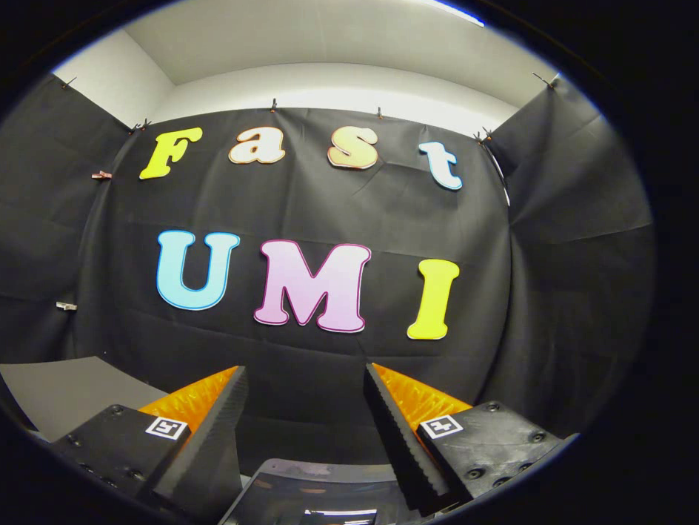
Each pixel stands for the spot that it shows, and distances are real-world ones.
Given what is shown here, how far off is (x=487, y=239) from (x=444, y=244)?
0.752 ft

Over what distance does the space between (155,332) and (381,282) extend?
2.981 ft

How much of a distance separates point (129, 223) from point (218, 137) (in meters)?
0.615

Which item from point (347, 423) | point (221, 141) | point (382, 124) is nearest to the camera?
point (347, 423)

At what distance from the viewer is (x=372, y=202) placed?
0.864 metres

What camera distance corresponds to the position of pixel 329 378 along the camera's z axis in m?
0.746

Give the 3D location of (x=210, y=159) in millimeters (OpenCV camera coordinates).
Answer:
(-573, -518, 806)

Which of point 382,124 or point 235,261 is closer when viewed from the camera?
point 235,261

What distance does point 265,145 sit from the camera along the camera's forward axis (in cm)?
85.4

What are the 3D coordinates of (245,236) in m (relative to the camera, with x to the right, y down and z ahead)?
(-0.366, -0.110, 0.786)

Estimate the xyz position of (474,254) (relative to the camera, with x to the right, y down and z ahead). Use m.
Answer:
(0.508, -0.037, 0.866)

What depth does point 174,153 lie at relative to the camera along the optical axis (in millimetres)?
775

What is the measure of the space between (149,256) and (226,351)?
1.784ft

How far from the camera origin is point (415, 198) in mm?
884

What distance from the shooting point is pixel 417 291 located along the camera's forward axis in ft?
2.695

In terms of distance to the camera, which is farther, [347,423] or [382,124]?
[382,124]

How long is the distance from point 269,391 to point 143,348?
584 millimetres

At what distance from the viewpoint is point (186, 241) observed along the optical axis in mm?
744

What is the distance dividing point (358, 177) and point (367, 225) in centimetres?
22.6

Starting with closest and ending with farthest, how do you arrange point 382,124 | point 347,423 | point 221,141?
point 347,423 < point 221,141 < point 382,124

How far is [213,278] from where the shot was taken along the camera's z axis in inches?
29.34

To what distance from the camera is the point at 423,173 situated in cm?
90.9
